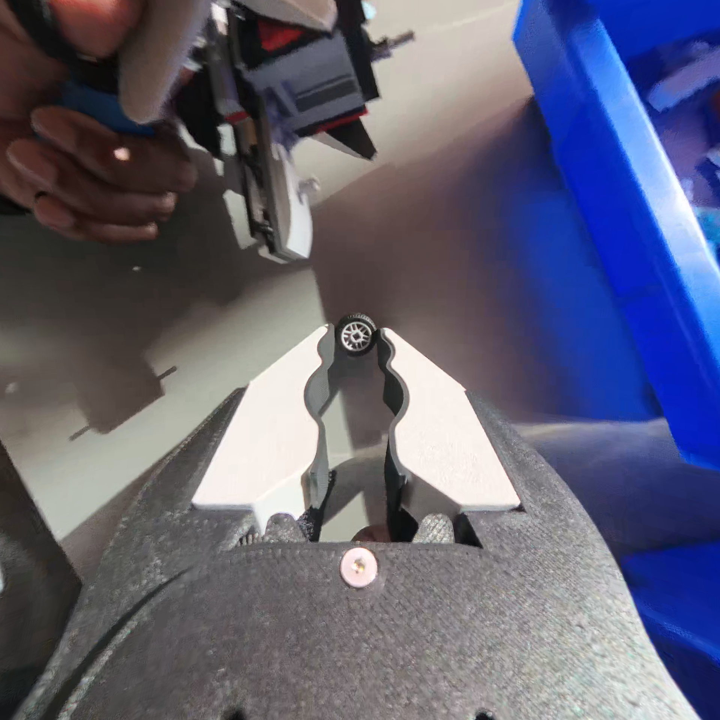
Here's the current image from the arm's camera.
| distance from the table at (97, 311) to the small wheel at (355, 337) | 16.9 cm |
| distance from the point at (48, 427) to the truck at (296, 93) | 22.6 cm |
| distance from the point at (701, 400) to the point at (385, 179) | 16.9 cm |
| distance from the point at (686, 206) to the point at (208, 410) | 22.0 cm |
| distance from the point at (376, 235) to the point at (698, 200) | 15.5 cm |
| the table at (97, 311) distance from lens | 18.8 cm |
